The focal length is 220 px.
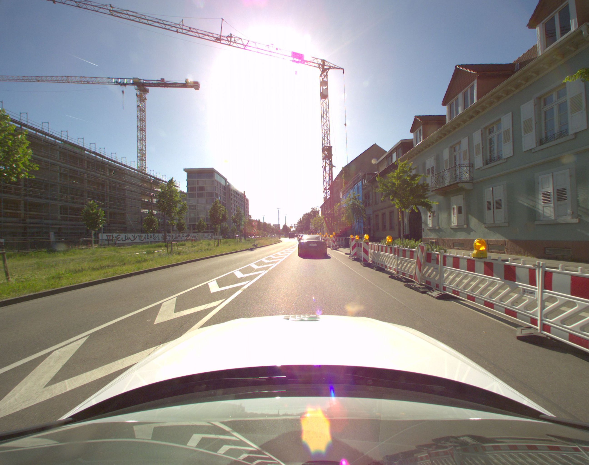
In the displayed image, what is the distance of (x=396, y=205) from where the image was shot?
53.4 ft

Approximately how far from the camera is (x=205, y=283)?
22.6 feet

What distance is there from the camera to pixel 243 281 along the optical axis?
23.4 feet

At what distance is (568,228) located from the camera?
8.91 metres

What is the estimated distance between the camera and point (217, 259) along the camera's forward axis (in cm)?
1324

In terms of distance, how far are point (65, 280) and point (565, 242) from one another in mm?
18216

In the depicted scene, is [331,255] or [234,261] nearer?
[234,261]

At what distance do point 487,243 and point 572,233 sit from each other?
3.87m

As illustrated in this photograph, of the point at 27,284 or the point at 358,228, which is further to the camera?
the point at 358,228

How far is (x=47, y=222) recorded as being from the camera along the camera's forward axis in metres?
39.7

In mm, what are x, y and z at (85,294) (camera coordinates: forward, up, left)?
(5732, -1625, 5537)

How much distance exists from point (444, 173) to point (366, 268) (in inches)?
466

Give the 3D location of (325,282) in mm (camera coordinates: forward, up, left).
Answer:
(6920, -1581, -834)

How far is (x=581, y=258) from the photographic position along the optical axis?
27.9ft

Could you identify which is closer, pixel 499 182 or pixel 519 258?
pixel 519 258

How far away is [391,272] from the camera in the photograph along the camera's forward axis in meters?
8.42

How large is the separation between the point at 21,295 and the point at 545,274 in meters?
10.3

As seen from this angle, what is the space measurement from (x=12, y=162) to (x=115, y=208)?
6411cm

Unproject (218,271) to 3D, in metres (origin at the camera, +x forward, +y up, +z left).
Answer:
(8.95, -1.62, 3.27)

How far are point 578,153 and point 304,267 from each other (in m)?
11.6

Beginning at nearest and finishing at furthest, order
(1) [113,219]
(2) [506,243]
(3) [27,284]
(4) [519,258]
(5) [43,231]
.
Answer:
(3) [27,284] < (4) [519,258] < (2) [506,243] < (5) [43,231] < (1) [113,219]

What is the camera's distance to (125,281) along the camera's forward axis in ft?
24.0

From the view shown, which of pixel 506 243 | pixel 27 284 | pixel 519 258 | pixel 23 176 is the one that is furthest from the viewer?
pixel 506 243
